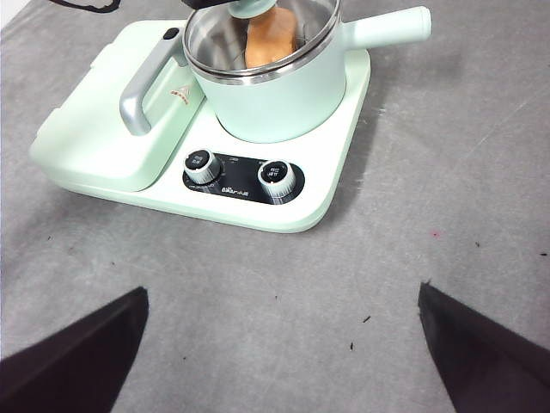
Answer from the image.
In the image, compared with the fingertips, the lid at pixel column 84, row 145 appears higher.
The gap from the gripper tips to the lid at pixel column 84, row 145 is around 383 mm.
